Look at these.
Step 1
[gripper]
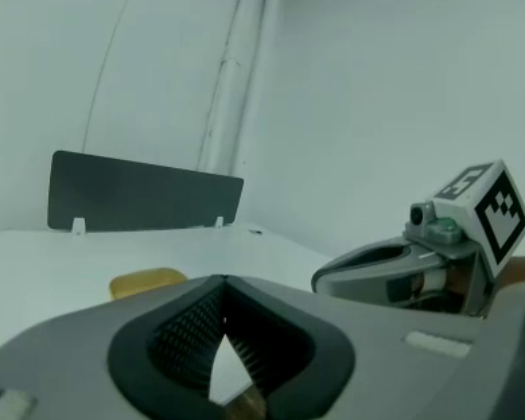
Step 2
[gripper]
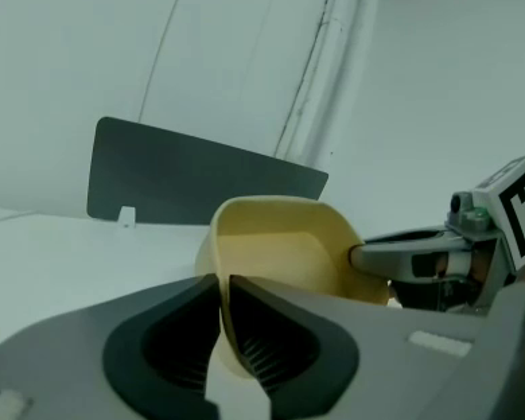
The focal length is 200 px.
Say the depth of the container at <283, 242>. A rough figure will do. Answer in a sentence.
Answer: From the viewpoint of this photo, the container at <283, 242> is 206 mm away.
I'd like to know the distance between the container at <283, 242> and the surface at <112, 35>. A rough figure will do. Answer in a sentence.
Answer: The distance of the container at <283, 242> from the surface at <112, 35> is about 543 mm.
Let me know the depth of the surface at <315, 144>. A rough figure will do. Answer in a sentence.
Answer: Seen from the camera, the surface at <315, 144> lies at a depth of 860 mm.
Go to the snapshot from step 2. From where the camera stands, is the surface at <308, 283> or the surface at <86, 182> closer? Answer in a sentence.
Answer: Weighing the surface at <308, 283> against the surface at <86, 182> for camera distance, the nearer is the surface at <308, 283>.
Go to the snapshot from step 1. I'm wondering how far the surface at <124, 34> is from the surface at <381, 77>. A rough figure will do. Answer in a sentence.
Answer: From the surface at <381, 77> to the surface at <124, 34> it is 1171 mm.
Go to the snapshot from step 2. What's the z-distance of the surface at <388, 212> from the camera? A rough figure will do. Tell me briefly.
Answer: The surface at <388, 212> is at a depth of 834 mm.
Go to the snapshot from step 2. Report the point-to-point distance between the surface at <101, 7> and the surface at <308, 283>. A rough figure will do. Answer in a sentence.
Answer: Measured in 3D, the distance from the surface at <101, 7> to the surface at <308, 283> is 632 mm.
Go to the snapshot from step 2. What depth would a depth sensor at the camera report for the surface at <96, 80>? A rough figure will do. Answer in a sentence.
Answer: Along the camera's viewing axis, the surface at <96, 80> is 300 mm out.
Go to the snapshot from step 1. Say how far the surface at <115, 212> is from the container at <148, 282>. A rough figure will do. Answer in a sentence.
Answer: The real-world distance between the surface at <115, 212> and the container at <148, 282> is approximately 297 mm.
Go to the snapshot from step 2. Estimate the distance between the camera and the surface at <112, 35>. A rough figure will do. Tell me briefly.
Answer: The depth of the surface at <112, 35> is 269 mm.
